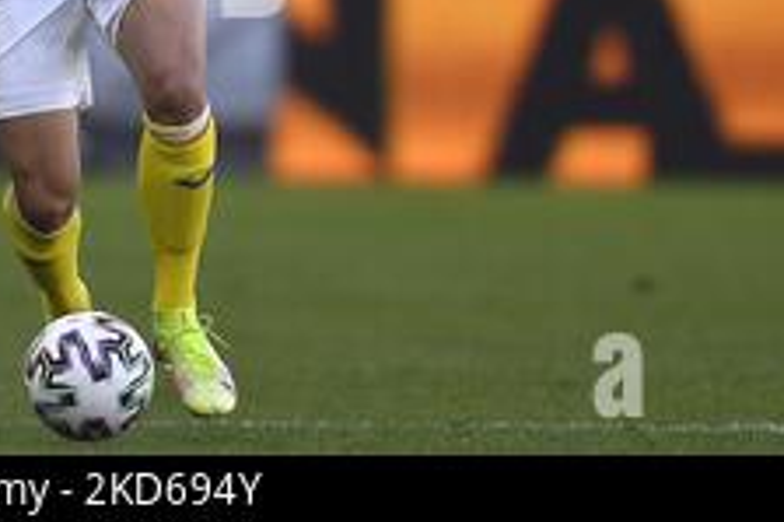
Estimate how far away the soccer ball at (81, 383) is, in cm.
814.8
